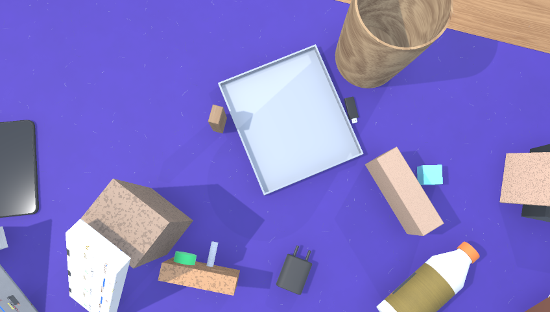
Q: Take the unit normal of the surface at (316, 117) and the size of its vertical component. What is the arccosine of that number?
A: ~0°
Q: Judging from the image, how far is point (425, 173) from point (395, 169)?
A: ~3.0 in
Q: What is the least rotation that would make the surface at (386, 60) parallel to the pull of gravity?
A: ~1°
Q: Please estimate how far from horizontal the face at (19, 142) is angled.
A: ~0°
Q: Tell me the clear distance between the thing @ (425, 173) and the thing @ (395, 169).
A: ~0.8 in
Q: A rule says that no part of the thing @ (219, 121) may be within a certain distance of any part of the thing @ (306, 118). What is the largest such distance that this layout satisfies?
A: ~0.3 in
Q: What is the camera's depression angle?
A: ~83°
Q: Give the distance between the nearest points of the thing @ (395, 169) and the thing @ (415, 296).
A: ~1.6 in
